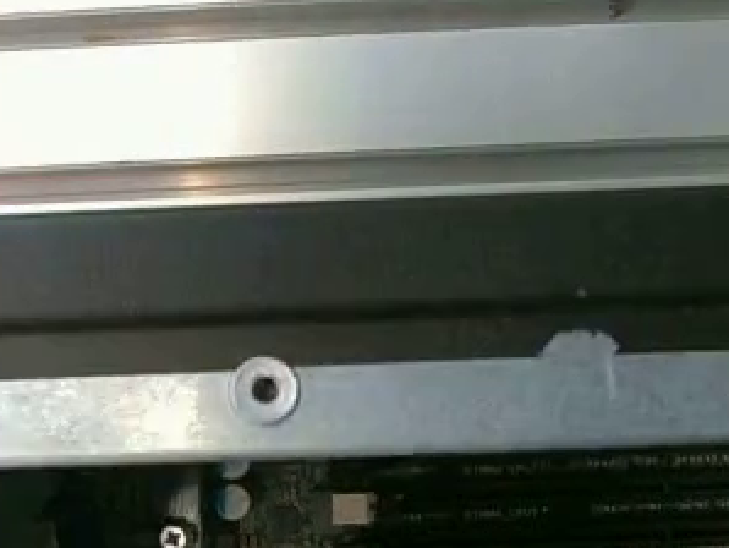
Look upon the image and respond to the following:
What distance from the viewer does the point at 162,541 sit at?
21.9cm

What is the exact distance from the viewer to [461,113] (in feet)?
0.810

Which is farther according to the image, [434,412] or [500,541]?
[500,541]

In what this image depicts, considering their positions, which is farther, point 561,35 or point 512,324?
point 561,35

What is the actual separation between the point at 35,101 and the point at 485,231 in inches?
8.27

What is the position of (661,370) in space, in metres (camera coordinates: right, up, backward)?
(0.022, -0.007, -0.069)

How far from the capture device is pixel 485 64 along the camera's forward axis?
248mm

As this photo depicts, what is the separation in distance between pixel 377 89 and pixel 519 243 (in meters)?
0.186

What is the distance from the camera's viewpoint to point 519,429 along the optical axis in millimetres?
70

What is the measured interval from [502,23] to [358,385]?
19.6cm

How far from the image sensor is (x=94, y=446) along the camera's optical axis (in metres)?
0.072

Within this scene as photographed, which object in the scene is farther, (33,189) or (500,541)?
(33,189)

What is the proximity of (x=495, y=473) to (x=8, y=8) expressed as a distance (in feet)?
0.557

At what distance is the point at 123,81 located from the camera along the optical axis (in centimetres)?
25.3

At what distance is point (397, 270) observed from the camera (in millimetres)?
70

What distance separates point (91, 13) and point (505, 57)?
0.351 ft

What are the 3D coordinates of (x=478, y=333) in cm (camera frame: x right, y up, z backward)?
(0.8, -0.4, -7.0)

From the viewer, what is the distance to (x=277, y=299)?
0.070m

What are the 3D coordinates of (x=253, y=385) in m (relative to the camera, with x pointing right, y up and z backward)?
(-0.008, -0.008, -0.072)

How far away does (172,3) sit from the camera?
254mm

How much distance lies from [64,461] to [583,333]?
3.9 cm

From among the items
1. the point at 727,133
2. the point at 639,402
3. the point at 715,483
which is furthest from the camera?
the point at 727,133

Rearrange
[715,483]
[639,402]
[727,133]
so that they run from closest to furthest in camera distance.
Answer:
[639,402] → [715,483] → [727,133]
